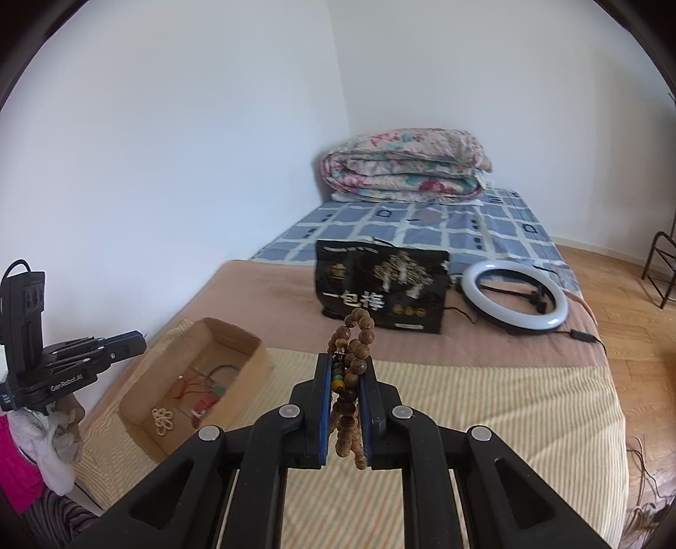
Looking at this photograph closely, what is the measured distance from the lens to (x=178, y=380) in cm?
40.1

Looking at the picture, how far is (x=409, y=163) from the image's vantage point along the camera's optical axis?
977 millimetres

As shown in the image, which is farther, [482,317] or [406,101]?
[406,101]

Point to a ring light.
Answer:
(513, 298)

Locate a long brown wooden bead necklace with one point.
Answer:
[354,380]

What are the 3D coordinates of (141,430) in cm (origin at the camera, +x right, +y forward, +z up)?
(-33.7, 29.6, -23.3)

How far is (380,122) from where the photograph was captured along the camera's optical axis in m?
1.30

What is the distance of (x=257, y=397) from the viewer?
0.37 metres

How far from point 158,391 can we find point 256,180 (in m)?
0.72

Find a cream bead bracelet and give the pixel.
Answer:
(163, 420)

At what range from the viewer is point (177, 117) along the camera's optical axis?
1.529ft

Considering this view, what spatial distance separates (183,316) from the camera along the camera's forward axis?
575 mm

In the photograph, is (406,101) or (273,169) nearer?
(273,169)

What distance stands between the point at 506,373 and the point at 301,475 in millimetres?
331

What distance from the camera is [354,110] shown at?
4.251 feet

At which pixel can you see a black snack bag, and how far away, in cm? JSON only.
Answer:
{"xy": [382, 292], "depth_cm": 44.2}

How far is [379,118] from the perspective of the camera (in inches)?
50.40

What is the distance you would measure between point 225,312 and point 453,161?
3.189ft

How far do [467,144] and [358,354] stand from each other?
106.0cm

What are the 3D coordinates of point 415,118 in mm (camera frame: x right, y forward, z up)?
(432, 1208, 1009)

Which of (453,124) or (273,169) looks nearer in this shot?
(273,169)
